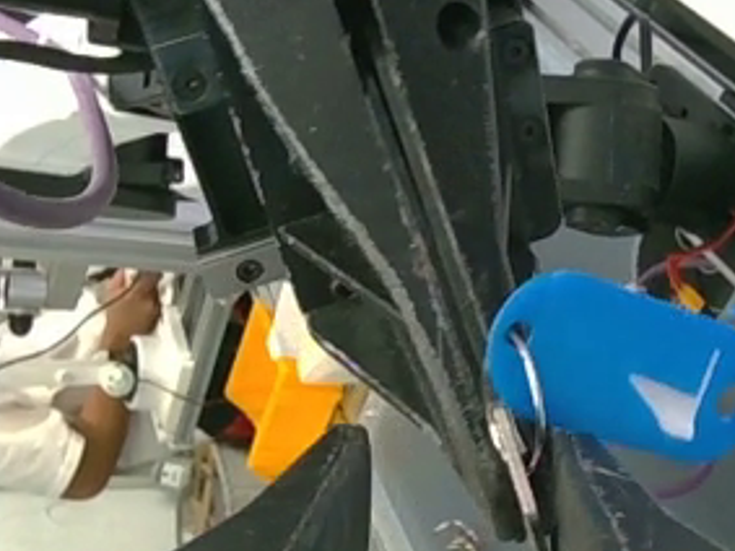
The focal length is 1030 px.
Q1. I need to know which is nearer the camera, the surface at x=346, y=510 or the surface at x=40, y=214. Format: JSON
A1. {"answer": "surface at x=346, y=510"}

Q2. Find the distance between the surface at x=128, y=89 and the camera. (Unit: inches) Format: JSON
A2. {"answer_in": 13.9}

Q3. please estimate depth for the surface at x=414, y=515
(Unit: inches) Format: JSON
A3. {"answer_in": 36.9}

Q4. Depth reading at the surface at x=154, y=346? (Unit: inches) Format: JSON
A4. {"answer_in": 63.9}

